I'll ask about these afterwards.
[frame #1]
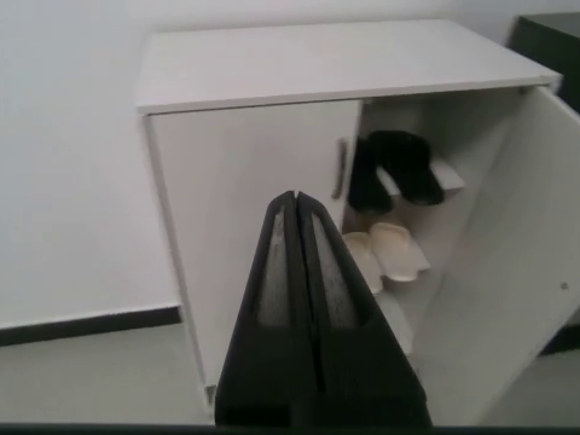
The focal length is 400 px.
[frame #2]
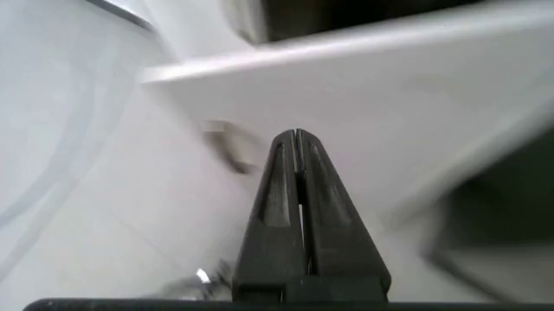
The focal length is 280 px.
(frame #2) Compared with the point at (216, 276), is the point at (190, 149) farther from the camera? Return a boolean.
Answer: True
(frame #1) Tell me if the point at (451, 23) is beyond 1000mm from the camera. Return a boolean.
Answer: False
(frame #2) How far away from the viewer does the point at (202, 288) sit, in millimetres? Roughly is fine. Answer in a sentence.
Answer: The z-distance from the camera to the point at (202, 288) is 941mm.
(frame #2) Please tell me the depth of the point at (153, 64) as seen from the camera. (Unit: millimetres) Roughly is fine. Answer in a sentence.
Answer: The distance between the lens and the point at (153, 64) is 1315mm.
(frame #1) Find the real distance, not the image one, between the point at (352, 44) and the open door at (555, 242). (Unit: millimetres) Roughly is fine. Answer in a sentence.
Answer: The actual distance between the point at (352, 44) and the open door at (555, 242) is close to 399mm.
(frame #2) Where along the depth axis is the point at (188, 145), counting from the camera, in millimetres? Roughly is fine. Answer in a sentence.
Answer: The estimated depth of the point at (188, 145) from the camera is 1121mm.
